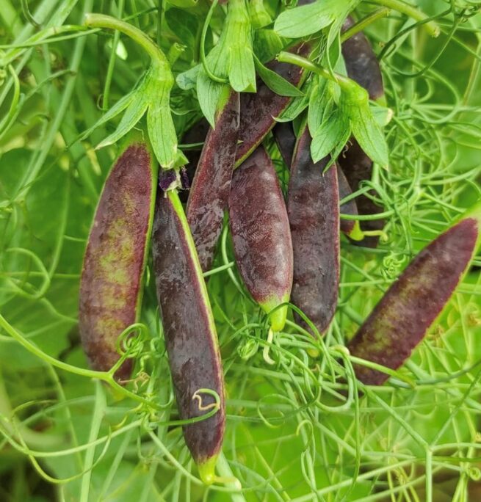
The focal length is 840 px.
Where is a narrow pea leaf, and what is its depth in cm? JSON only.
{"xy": [364, 123], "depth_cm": 20.9}
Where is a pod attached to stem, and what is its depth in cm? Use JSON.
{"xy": [118, 256], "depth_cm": 21.3}
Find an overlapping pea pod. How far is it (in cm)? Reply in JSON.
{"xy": [189, 331], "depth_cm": 20.5}
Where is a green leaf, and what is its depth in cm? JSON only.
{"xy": [162, 131], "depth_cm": 20.7}
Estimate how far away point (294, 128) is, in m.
0.22
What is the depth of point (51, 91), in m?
0.23
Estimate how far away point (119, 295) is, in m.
0.21
